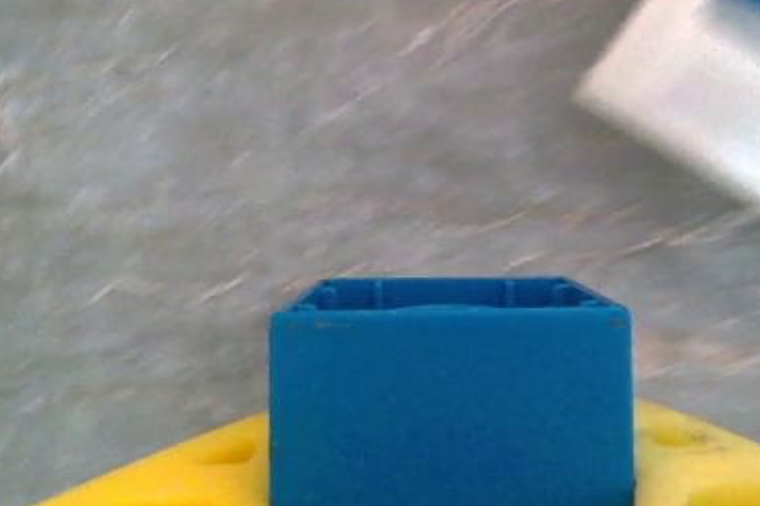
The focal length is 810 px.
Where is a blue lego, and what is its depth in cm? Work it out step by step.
Position in the image: (454, 413)
Endpoints: (270, 458), (632, 458)
Apparent span = 632 - 270 = 362 px
Real span ~ 3.0 cm
Depth = focal length * real span / apparent span = 810 * 3.0 / 362 = 6.7 cm
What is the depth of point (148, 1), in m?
0.194
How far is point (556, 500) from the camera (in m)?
0.068
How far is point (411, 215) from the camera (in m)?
0.195
